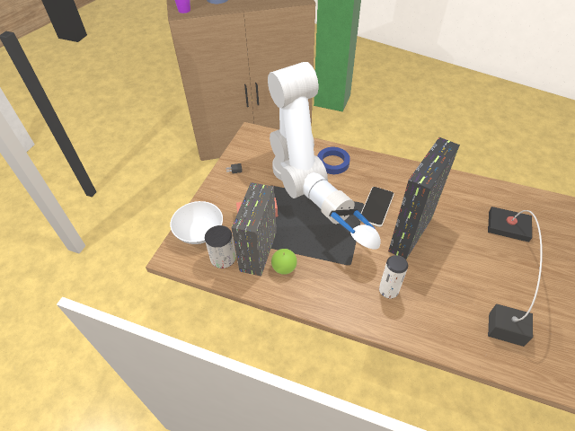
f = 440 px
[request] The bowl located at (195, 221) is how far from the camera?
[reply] It's about 1.34 m away.
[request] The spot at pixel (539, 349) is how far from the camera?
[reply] It's about 1.07 m away.
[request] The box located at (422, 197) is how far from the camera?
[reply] It's about 1.04 m away.
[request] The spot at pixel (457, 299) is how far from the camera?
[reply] It's about 1.16 m away.
